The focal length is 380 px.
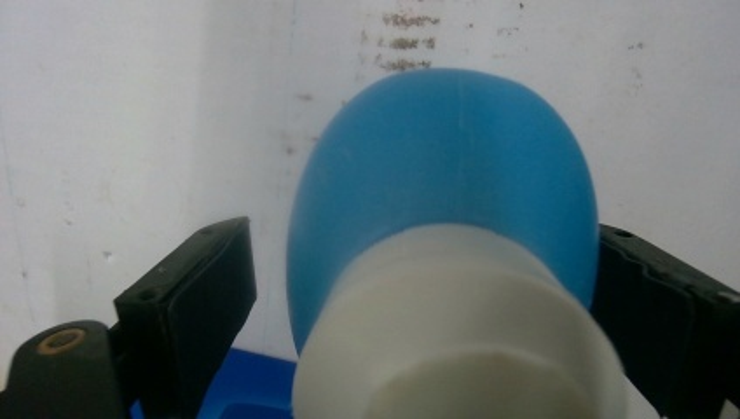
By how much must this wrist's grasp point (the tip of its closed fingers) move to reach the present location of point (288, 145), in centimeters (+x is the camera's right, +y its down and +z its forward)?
(-5.7, -4.5, 10.9)

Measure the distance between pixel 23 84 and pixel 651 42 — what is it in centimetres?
35.4

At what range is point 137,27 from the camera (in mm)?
212

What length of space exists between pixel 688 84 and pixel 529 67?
81 mm

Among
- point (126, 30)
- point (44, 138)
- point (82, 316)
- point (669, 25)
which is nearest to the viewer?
point (669, 25)

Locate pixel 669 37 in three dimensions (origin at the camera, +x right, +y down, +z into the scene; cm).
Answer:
(15.0, -8.6, 18.8)

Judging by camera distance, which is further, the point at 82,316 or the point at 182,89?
the point at 82,316

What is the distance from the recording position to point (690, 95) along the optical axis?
19.4 cm

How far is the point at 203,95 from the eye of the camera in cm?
21.9

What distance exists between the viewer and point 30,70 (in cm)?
22.5

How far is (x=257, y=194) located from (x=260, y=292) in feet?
0.22

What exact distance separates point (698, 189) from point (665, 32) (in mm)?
87

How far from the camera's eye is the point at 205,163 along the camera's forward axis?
0.756ft

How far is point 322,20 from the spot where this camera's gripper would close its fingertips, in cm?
14.4

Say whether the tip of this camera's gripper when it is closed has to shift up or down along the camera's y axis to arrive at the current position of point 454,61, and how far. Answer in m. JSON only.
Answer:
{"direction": "up", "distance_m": 0.086}

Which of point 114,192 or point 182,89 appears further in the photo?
point 114,192

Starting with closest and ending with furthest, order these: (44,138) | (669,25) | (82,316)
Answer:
(669,25) → (44,138) → (82,316)

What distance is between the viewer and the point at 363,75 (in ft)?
0.68

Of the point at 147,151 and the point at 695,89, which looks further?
the point at 147,151

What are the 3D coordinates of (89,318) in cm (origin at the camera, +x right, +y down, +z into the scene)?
(-20.3, 7.9, 27.2)

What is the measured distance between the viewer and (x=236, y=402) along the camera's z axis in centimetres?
22.3

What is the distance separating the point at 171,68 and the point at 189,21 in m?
0.03

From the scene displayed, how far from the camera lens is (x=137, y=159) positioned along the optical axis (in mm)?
234

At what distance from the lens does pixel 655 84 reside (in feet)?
0.64

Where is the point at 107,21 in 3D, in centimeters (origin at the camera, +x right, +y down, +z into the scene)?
(-14.9, -10.6, 21.3)

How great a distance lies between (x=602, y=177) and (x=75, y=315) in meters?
0.36

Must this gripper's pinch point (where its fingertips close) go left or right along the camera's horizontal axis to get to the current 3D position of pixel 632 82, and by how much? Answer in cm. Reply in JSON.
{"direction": "right", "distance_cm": 12.7}
